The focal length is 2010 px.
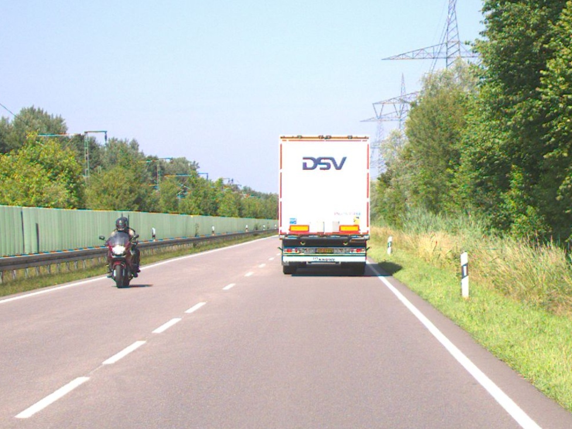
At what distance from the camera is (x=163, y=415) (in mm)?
15774

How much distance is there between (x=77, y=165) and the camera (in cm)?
7757

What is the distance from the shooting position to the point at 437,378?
19.6 metres

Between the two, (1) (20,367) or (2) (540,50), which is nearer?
(1) (20,367)

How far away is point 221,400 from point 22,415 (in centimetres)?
207

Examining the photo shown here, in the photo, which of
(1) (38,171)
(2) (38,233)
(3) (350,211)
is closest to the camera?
(2) (38,233)

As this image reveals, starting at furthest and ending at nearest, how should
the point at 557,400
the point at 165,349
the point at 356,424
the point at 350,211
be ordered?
1. the point at 350,211
2. the point at 165,349
3. the point at 557,400
4. the point at 356,424

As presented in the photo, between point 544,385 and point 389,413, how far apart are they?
3278 mm

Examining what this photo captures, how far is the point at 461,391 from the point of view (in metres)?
18.2

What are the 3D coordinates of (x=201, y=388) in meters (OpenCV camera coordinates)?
(-0.77, 1.58, 18.33)

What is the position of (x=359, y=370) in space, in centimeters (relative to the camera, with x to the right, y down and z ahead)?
(76, 160, 2079)

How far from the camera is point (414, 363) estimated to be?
2168cm

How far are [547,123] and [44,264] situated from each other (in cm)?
1362

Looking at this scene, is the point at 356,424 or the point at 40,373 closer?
the point at 356,424

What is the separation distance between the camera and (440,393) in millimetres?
17956

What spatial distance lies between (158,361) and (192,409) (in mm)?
5530

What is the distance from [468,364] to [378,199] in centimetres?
3399

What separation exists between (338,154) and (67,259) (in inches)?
324

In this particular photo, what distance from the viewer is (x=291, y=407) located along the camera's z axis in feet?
54.3

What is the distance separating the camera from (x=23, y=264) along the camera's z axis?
4554 centimetres

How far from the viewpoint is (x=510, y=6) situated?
151ft

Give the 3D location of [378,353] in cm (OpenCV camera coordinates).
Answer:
(108, 161, 2338)

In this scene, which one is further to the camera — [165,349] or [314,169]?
[314,169]
